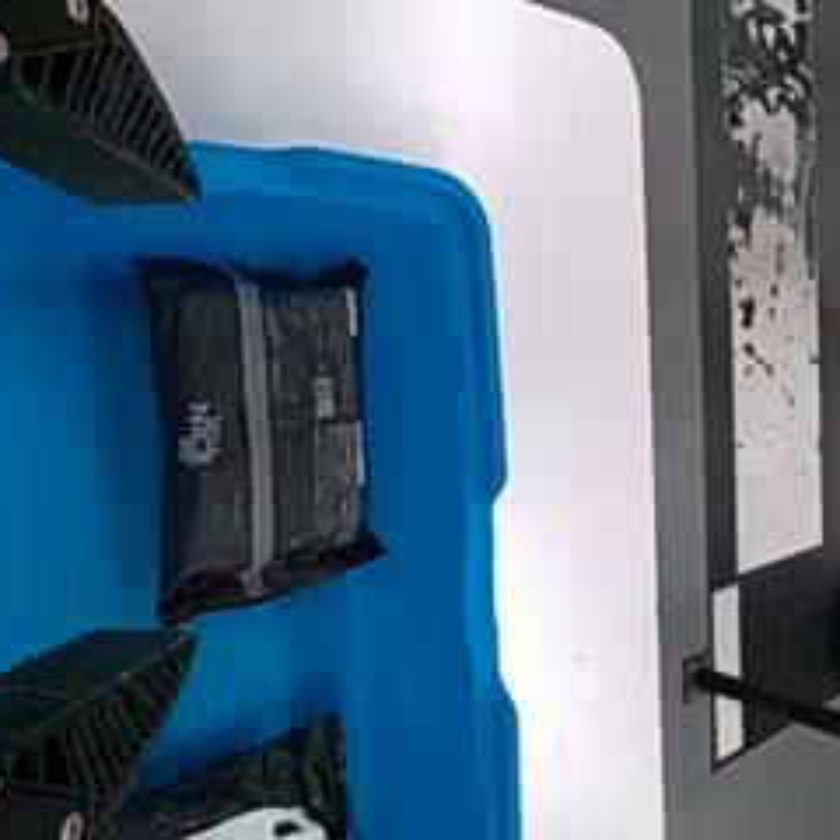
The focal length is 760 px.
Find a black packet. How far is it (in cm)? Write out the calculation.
Position in the image: (257, 337)
Opposite edges: (252, 271), (272, 596)
Span in pixels = sqrt((272 - 252)^2 + (596 - 271)^2) = 326 px
Actual span: about 12.2 cm
Distance from the camera = focal length * actual span / span in pixels = 760 * 12.2 / 326 = 28.4 cm
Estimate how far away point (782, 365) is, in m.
1.936
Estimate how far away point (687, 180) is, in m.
1.687
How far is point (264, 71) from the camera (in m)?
0.311
